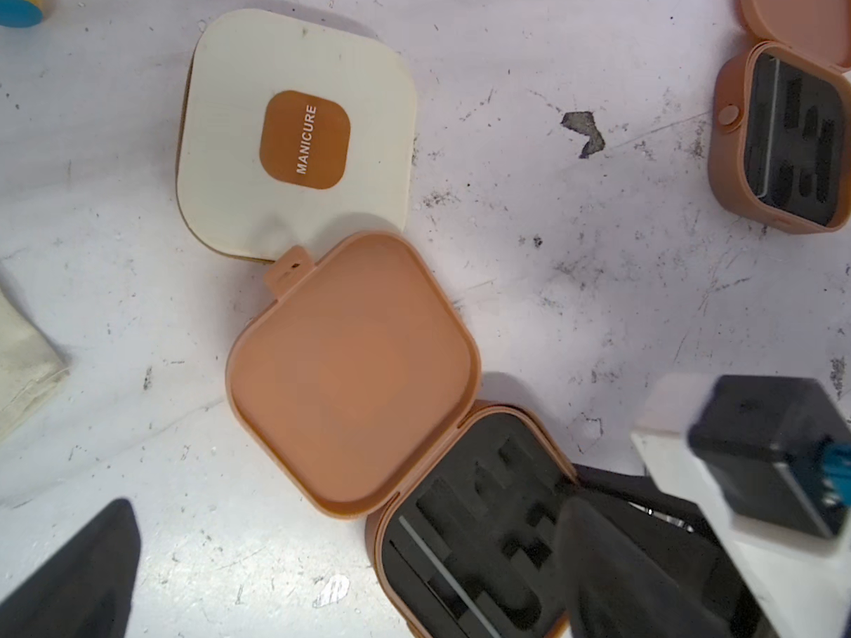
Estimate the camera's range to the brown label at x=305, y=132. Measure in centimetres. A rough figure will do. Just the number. 22
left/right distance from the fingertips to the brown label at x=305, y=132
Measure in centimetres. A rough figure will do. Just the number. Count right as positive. -2
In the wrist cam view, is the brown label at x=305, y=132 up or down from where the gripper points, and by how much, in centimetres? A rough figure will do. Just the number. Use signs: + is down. -4
